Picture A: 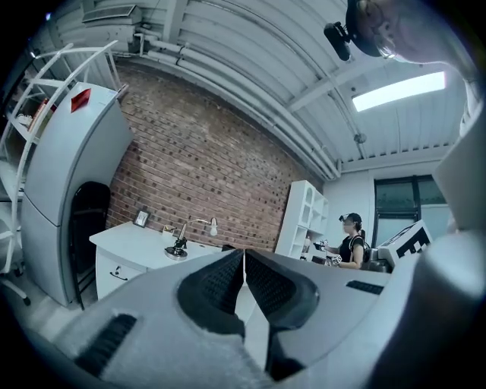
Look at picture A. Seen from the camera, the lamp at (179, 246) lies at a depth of 0.6 m.
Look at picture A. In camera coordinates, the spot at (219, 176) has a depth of 1.2 m.
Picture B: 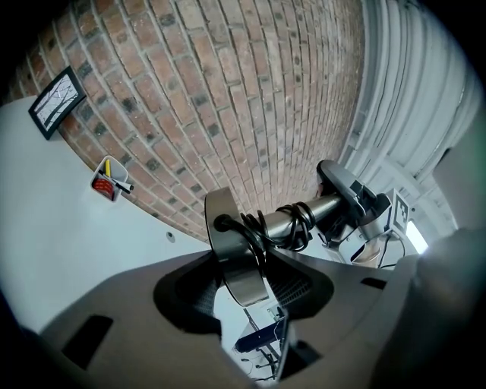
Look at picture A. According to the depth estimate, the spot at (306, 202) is 1.5 m from the camera.
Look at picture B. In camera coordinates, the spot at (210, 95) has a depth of 0.3 m.
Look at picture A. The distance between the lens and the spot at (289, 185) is 1.8 m.
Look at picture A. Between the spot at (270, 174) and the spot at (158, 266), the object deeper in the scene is the spot at (270, 174).
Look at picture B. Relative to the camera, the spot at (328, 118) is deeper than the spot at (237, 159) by 0.1 m.
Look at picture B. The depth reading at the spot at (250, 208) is 0.8 m.
